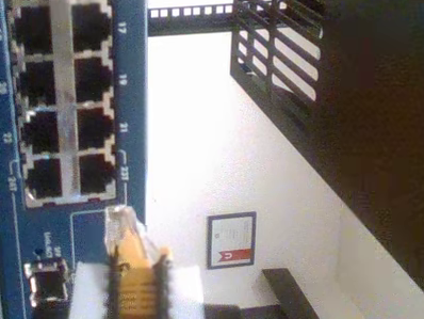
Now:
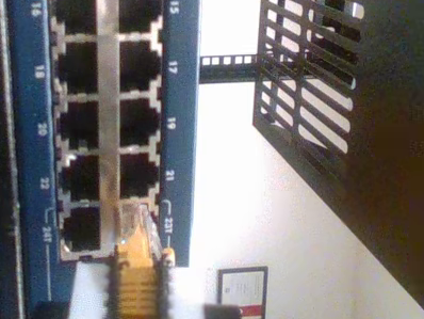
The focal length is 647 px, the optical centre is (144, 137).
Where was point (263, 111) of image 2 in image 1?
[240, 61]
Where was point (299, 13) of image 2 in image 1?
out of view
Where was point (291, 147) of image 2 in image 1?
[265, 96]
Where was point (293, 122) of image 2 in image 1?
[267, 71]
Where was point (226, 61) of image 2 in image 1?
[207, 11]
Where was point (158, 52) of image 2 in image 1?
[108, 14]
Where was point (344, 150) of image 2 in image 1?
[313, 99]
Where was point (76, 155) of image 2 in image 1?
[35, 111]
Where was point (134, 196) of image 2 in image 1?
[92, 148]
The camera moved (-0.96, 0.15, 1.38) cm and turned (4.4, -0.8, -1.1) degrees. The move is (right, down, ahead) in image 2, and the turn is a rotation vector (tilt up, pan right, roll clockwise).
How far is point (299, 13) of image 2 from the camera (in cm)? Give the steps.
Same point in image 1: out of view, so can't triangulate
Depth ≈ 49.3 cm
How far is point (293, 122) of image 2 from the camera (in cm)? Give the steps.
Same point in image 1: (267, 71)
Lens distortion: small
With the camera's turn undone = (267, 71) rotated by (-4.4, 0.8, 1.1) degrees = (277, 123)
Shift in x = 277 - 293 = -16 px
Pixels from centre = 277 - 144 = 133 px
Depth = (focal length × move right - pixels from centre × move ahead) / shift = (647 × (-0.96) - 133 × 1.38) / (-16) = (-621.12 - 183.54) / (-16) = -804.66 / (-16) = 50.3 cm
